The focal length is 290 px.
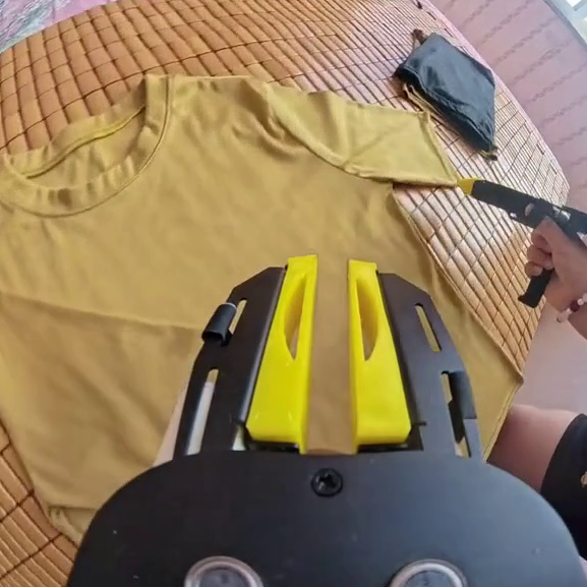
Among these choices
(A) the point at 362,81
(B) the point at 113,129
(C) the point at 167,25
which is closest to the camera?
(B) the point at 113,129

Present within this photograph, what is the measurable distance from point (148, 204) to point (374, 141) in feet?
0.85

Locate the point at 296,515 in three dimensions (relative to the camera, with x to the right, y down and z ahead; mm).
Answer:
(-1, 42, 45)

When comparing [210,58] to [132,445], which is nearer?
[132,445]

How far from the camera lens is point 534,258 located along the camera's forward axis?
0.24 m

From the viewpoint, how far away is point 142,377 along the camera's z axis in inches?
7.41

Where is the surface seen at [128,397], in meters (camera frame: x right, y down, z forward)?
(-0.118, 0.075, 0.182)

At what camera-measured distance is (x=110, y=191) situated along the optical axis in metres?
0.20

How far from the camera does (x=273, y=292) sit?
10.2cm

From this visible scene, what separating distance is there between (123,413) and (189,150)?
0.710 ft

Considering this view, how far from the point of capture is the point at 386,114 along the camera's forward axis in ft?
1.06

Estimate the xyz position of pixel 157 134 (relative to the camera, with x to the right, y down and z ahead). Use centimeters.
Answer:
(-12.6, -13.5, 21.7)

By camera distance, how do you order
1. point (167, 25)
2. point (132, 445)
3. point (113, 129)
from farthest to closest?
point (167, 25), point (113, 129), point (132, 445)

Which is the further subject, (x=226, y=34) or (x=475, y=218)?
(x=475, y=218)

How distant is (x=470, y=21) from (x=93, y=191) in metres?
1.53

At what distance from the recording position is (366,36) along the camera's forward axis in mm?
354

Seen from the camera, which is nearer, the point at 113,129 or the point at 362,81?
the point at 113,129

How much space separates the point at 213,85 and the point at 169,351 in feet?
0.83

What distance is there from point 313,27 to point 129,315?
454 millimetres

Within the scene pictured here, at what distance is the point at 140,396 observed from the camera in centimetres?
18.5

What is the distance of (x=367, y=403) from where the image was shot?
6.9 centimetres

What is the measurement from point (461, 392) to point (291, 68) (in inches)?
14.64

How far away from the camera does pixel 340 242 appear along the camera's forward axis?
260mm
